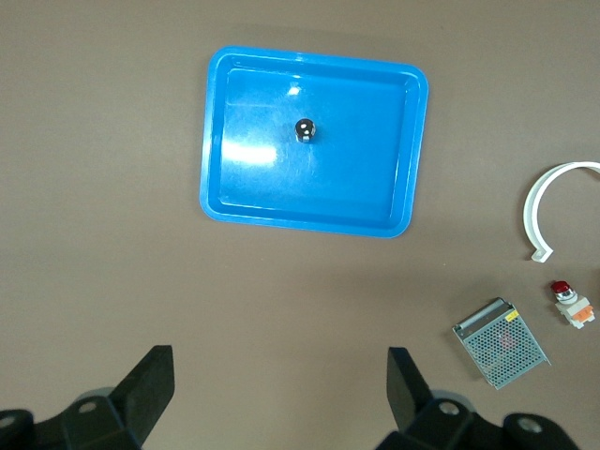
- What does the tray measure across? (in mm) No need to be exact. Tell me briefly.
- Around 336 mm, I'd say.
